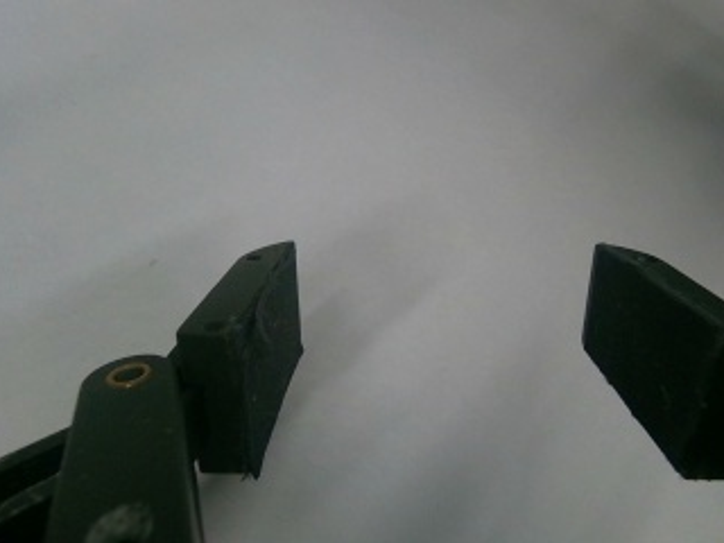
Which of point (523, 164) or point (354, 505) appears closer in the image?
point (354, 505)

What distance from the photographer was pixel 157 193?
0.140 meters

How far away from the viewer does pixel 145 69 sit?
152 mm

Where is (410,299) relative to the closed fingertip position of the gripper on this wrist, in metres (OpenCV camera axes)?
(-0.002, 0.007, 0.042)

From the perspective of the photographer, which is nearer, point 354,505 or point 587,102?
point 354,505

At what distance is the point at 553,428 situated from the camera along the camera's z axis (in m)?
0.152

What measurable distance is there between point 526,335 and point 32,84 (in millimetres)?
163

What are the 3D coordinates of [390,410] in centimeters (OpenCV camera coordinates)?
(0.8, 3.9, 13.9)

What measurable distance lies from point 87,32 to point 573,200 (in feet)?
0.571

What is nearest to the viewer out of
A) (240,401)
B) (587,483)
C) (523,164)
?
(240,401)

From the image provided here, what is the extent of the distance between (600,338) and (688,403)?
29 mm

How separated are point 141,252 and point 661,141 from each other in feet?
0.726

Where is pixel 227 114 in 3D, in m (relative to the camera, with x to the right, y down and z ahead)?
(-0.041, -0.049, 0.155)

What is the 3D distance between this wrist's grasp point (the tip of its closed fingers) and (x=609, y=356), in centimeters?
3.9

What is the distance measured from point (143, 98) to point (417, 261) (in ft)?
0.313

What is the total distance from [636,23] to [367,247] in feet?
0.675

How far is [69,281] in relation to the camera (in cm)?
12.6

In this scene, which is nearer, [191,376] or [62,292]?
[191,376]

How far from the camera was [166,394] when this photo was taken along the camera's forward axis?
6.4 centimetres

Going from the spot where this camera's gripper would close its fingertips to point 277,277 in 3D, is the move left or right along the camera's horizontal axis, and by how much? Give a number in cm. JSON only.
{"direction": "left", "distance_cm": 3.2}

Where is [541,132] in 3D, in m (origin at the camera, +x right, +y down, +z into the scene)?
(0.073, -0.057, 0.195)

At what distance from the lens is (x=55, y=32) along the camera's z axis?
0.483 feet

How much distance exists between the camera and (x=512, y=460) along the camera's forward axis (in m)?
0.144

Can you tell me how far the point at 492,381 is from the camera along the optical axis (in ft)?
0.496

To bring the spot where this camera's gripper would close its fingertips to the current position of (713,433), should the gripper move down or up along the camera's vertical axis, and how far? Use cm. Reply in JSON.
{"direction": "down", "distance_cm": 2.3}

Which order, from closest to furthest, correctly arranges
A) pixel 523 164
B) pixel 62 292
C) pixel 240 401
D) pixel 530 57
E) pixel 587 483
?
pixel 240 401, pixel 62 292, pixel 587 483, pixel 523 164, pixel 530 57

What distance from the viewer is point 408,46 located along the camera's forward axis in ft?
0.618
